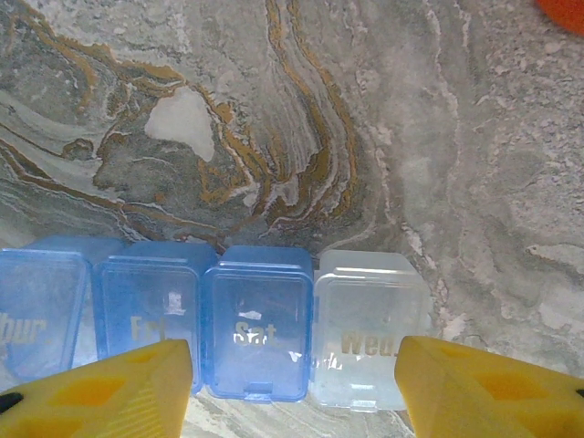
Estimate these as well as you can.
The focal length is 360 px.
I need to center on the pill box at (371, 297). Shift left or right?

The pill box at (371, 297)? right.

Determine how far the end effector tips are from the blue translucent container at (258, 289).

Roughly 21 mm.

